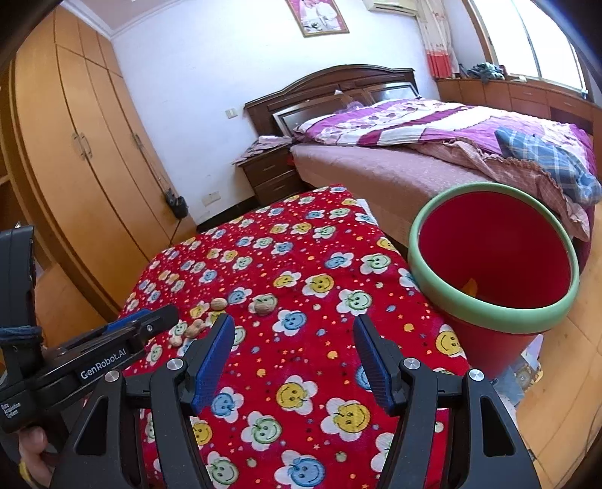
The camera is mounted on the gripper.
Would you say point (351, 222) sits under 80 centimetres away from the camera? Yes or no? yes
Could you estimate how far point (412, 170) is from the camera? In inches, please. 27.7 inches
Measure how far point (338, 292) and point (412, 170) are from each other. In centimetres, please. 67.1 centimetres
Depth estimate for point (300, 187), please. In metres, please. 1.898 metres
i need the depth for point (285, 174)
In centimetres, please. 182.6 centimetres
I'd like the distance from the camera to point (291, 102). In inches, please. 71.5 inches
